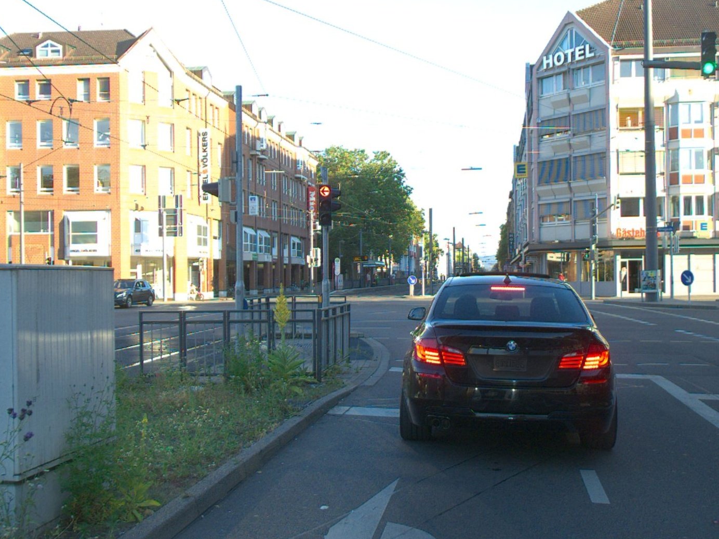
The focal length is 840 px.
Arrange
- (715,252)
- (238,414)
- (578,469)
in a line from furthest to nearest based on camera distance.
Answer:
1. (715,252)
2. (238,414)
3. (578,469)

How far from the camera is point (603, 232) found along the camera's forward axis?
193ft

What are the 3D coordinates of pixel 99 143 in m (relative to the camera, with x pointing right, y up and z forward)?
(-20.82, 9.66, 67.19)

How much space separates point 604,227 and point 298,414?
53.5 metres

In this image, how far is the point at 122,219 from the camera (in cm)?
6254

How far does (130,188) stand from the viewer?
62990 mm

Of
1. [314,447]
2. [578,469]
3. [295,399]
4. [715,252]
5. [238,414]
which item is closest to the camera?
[578,469]

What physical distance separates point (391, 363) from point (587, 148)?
49.3 metres

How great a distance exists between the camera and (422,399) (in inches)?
265

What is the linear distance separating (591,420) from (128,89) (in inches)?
2412

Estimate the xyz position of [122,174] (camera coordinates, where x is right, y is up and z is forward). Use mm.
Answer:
(-17678, 6749, 62546)

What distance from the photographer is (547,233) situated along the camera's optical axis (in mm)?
62755

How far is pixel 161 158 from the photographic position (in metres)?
64.4

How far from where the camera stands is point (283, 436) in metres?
7.24

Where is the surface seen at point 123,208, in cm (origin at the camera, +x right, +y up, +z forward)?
(-1757, 436, 6266)

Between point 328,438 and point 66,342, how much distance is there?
353cm

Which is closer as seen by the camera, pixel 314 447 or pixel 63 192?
pixel 314 447

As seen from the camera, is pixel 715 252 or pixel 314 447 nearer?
pixel 314 447

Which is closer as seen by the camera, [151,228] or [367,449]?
[367,449]

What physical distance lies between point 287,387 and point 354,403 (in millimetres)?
856

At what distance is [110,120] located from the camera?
62617 millimetres

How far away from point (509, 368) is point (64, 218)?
6110 centimetres

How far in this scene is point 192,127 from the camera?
67700 mm
